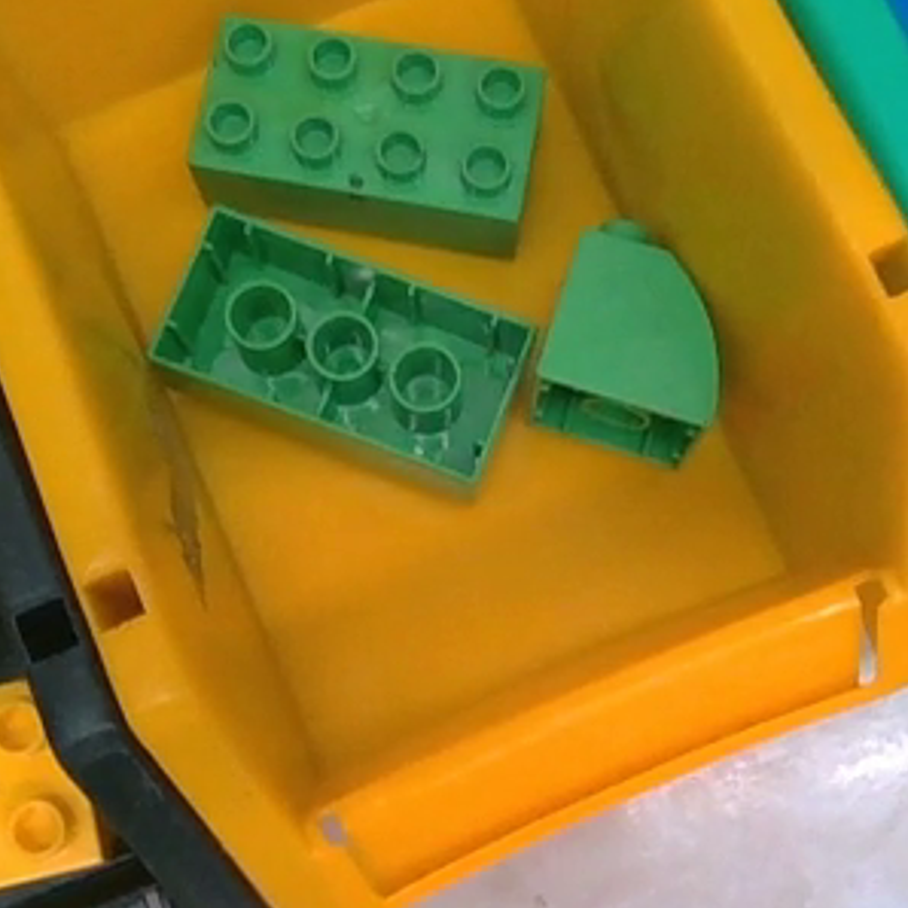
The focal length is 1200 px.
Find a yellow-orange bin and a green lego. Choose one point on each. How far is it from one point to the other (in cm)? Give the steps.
Yellow-orange bin: at (391, 677), depth ≈ 23.0 cm
Green lego: at (330, 129), depth ≈ 22.4 cm
Gap across the image ≈ 10.4 cm
Depth gap = 23.0 - 22.4 = 0.6 cm
Distance = √(gap across the image² + depth gap²) = √(10.4² + 0.6²) = 10.4 cm
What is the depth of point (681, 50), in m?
0.183
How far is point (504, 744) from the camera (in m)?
0.186
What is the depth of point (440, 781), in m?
0.185
